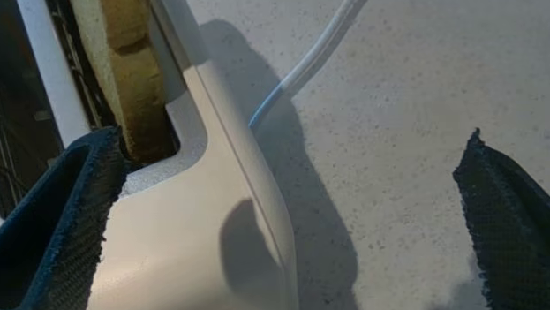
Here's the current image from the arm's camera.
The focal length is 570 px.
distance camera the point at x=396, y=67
Around 42.9 centimetres.

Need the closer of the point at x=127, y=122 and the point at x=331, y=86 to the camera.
The point at x=127, y=122 is closer to the camera.

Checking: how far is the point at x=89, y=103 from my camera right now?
I'd estimate 22.7 centimetres.

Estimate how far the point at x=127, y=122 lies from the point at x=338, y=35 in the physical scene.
The distance is about 26.1 centimetres.

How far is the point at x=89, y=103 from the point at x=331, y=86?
My estimate is 22.7 centimetres.

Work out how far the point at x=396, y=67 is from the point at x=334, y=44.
Best guess: 4.9 centimetres.

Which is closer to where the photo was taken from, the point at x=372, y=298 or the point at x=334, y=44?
It's the point at x=372, y=298.

